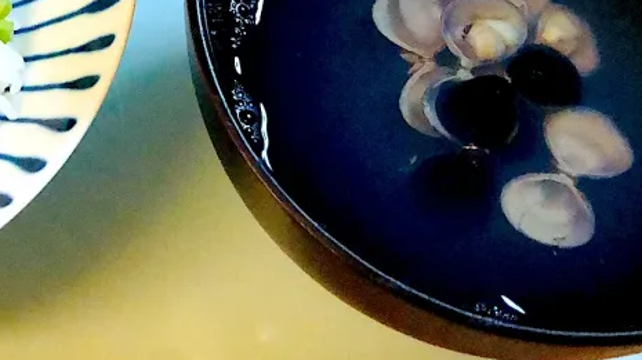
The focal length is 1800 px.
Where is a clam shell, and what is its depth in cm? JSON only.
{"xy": [548, 210], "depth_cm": 33.2}
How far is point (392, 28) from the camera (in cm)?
34.7
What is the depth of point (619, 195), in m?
0.335
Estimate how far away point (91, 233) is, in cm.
34.9
